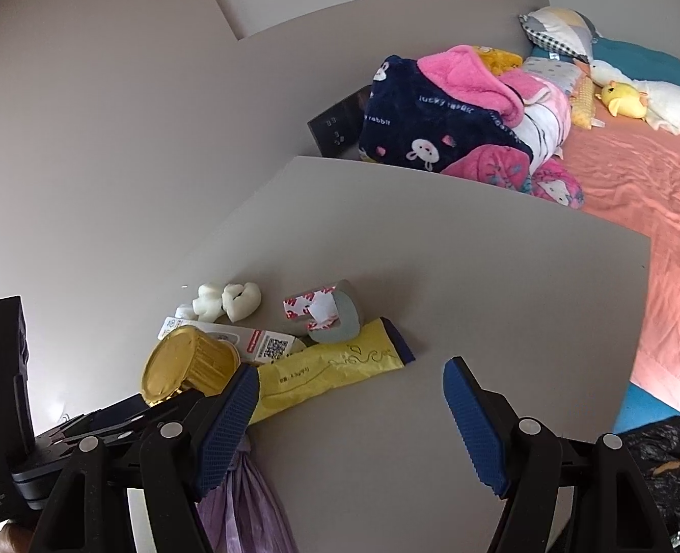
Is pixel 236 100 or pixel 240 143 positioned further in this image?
pixel 240 143

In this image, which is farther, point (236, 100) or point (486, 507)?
point (236, 100)

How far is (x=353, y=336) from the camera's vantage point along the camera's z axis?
185 mm

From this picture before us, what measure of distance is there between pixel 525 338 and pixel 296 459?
17.0 centimetres

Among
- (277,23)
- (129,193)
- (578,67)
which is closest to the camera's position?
(129,193)

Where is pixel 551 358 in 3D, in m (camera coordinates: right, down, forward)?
(0.133, 0.051, 0.159)

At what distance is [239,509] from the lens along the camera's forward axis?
0.158m

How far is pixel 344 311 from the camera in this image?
185mm

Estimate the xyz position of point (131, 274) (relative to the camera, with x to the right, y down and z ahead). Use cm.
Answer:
(-28.4, -0.5, 35.7)

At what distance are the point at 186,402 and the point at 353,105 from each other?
53.3 centimetres

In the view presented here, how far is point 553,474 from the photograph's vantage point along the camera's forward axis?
5.0cm

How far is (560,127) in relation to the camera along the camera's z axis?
52.9cm

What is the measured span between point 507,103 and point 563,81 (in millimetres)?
831

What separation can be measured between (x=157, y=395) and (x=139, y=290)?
263mm

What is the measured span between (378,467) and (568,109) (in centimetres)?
92.0

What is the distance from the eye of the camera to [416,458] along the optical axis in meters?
0.156

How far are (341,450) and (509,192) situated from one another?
0.264 metres

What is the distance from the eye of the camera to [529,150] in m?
0.384

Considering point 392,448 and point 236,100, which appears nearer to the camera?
point 392,448

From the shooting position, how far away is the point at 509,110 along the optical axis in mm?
369

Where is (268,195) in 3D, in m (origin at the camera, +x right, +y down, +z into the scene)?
(-0.100, -0.113, 0.421)

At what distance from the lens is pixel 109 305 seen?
1.123ft

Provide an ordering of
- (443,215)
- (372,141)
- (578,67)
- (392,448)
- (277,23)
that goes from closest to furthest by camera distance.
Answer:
(392,448) < (443,215) < (277,23) < (372,141) < (578,67)
